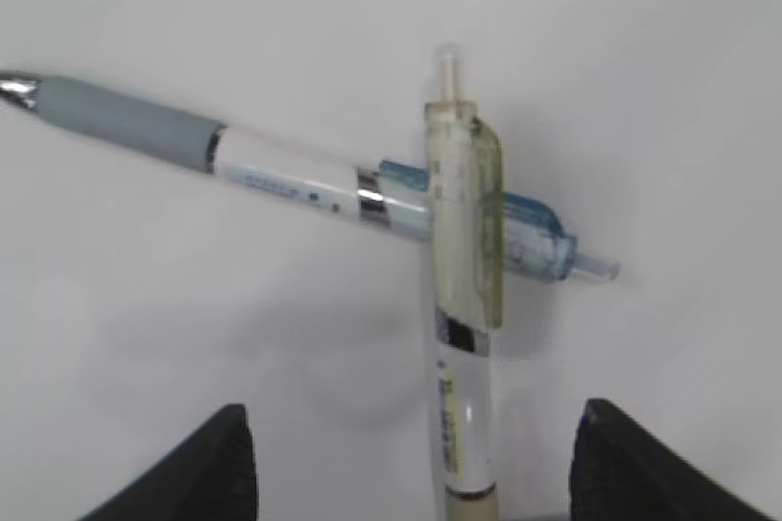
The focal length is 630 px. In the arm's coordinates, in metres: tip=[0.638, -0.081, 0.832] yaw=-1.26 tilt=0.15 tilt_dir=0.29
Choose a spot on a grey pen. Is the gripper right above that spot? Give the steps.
Grey pen: at (383, 197)
Going straight down, the gripper lands at: (407, 345)
Error right in the picture ≈ -0.006 m
Error up in the picture ≈ 0.038 m
Picture right, in the arm's axes = (cos(yaw), sin(yaw)) = (cos(-1.26), sin(-1.26)) = (0.306, -0.952)
Picture up, in the arm's axes = (-sin(yaw), cos(yaw)) = (0.952, 0.306)
Move = error right × picture right + error up × picture up = -0.006 × (0.306, -0.952) + 0.038 × (0.952, 0.306) = (0.034, 0.017) m
Target = tip + move = (0.638, -0.081) + (0.034, 0.017) = (0.672, -0.064) m
Distance to move = √(0.034² + 0.017²) = 0.038 m
Lined up (within 0.02 m)? 0.038 ≥ 0.02, so no
